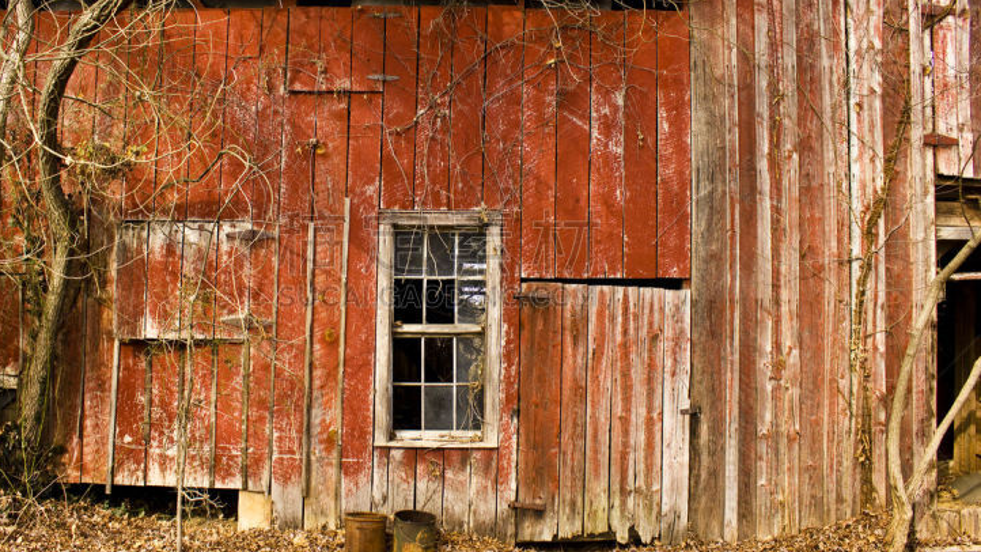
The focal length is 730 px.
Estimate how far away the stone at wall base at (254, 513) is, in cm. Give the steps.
Endpoints: (254, 491), (254, 529)
Actual size ≈ 30.8 cm
Size in the image = 529 - 491 = 38 px
Depth = focal length * actual size / size in the image = 730 * 30.8 / 38 = 591.7 cm
